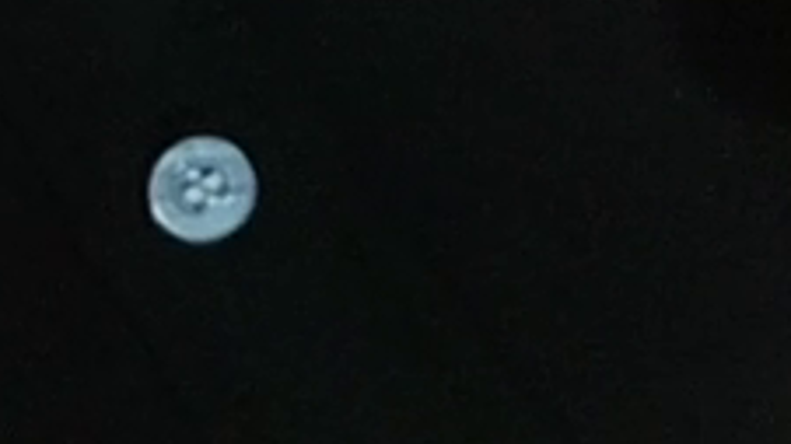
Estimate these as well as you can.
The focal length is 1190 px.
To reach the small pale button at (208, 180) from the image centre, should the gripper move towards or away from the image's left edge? towards
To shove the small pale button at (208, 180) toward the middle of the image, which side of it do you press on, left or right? left
